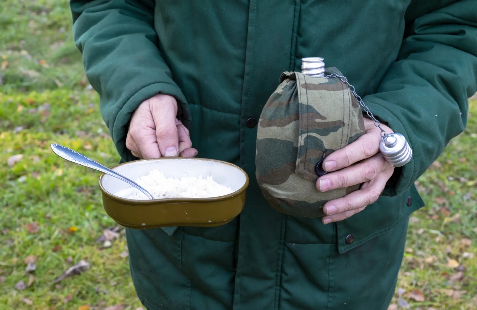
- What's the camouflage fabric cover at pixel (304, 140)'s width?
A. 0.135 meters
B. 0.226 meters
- A.
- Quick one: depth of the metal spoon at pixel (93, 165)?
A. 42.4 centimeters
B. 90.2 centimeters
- B.
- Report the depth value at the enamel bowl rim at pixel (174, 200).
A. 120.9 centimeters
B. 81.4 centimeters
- B.
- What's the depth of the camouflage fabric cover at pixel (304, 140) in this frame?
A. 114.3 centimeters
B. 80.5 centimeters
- B.
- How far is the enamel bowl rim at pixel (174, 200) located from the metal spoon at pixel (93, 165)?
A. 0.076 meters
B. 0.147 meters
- B.
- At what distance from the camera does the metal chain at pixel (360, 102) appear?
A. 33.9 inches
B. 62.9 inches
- A.
